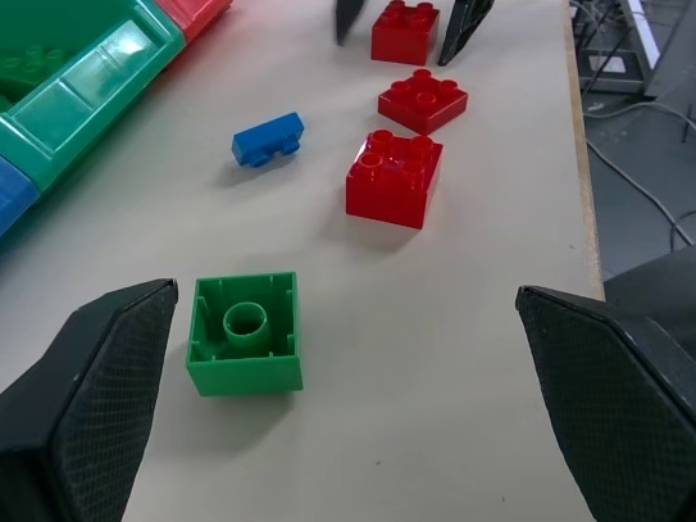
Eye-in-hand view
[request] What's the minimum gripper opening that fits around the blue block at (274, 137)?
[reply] 1.4 cm
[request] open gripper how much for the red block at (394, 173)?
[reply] 3.3 cm
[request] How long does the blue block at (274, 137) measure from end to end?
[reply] 3.3 cm
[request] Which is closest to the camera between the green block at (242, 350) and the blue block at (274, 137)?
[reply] the green block
